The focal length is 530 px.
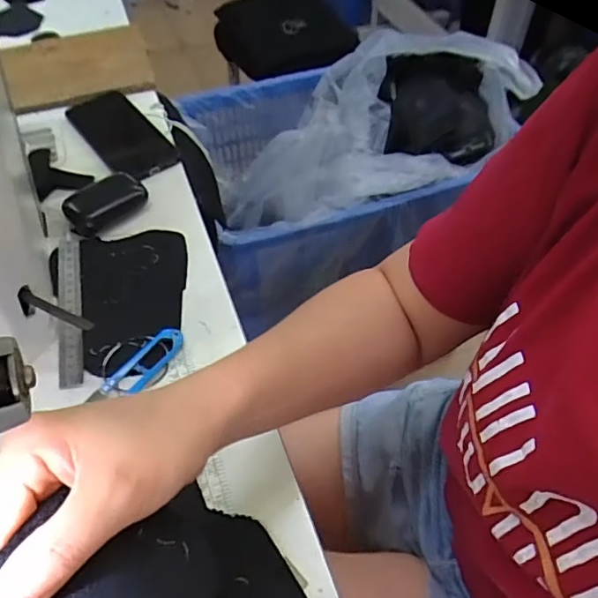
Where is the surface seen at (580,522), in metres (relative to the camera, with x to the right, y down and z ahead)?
(0.137, 0.109, 0.259)

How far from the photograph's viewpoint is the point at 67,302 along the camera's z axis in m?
0.499

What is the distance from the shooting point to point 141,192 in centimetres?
58.5

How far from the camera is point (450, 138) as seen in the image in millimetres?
911

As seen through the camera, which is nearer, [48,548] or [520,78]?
[48,548]

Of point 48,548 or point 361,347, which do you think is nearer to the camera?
point 48,548

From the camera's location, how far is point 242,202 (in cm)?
103.8

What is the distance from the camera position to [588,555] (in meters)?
0.255

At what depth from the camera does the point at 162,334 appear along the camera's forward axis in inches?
18.45

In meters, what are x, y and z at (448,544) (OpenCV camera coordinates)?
(0.136, 0.224, 0.486)

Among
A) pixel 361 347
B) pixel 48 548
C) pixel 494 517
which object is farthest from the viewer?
pixel 361 347

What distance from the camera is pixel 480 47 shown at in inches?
29.45

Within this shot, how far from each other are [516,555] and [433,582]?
20.5 centimetres

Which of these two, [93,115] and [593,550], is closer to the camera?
[593,550]

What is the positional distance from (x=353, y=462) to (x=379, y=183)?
48.8 centimetres

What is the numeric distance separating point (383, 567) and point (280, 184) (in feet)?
2.226

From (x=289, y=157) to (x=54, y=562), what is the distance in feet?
2.581

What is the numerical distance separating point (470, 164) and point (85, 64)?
63.7 centimetres

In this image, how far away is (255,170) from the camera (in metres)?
0.984

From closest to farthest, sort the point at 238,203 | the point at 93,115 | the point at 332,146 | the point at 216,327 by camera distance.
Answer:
the point at 216,327
the point at 93,115
the point at 332,146
the point at 238,203

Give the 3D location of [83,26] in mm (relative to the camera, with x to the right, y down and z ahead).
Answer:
(-566, -716, 1397)

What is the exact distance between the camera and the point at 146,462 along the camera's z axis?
0.221m
